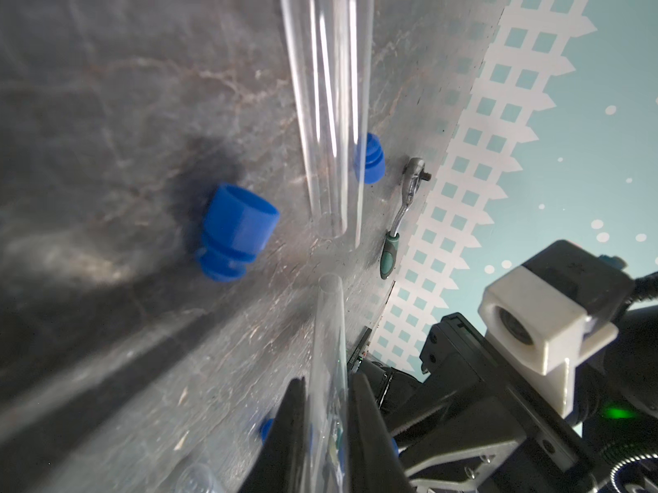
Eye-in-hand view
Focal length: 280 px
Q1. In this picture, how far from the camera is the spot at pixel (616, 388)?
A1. 18.0 centimetres

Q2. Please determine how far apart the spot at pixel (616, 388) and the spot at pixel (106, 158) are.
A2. 27.4 centimetres

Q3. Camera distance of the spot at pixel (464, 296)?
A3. 73.0 centimetres

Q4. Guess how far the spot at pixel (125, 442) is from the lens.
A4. 7.1 centimetres

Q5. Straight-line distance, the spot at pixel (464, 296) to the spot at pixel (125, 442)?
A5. 77.7 centimetres

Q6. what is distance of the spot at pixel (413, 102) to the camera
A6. 19.5 centimetres

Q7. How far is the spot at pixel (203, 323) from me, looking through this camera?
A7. 8.1 centimetres

